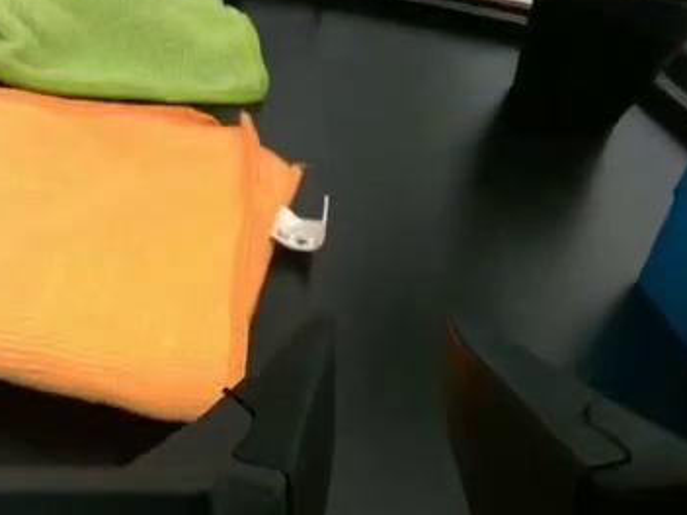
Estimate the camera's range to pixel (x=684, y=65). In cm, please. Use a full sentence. The camera is separated from pixel (x=684, y=65) by 260.8 cm.
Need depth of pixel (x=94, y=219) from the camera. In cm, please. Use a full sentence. The depth of pixel (x=94, y=219) is 21.2 cm.
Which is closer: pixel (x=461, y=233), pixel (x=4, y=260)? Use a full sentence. Comparing pixel (x=461, y=233) with pixel (x=4, y=260), the nearer to the camera is pixel (x=4, y=260).
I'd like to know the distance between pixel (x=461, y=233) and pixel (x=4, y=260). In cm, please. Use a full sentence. In the real scene, pixel (x=461, y=233) and pixel (x=4, y=260) are separated by 19.9 cm, point to point.
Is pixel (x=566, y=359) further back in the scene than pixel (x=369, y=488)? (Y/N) Y
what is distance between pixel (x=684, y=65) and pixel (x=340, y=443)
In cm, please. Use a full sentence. The vector from pixel (x=684, y=65) to pixel (x=340, y=443) has a length of 291.6 cm.
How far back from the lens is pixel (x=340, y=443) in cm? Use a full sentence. The depth at pixel (x=340, y=443) is 19.7 cm.
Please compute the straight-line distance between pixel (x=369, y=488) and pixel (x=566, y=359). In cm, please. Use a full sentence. Measured in 3D, the distance from pixel (x=369, y=488) to pixel (x=566, y=359) is 10.9 cm.
